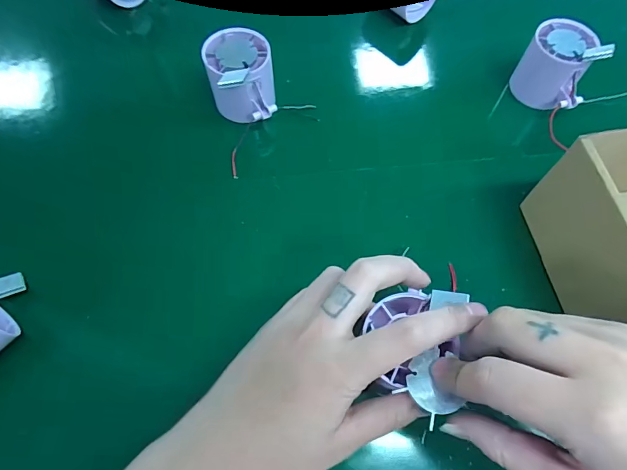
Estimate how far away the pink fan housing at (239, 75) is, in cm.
34.5
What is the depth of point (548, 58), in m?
0.34
